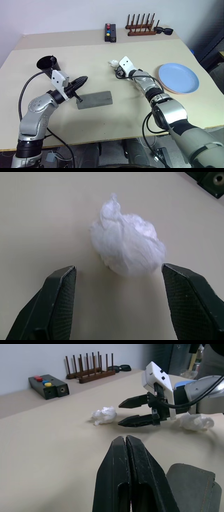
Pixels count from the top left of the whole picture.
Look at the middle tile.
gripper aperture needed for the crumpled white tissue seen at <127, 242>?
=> about 4.3 cm
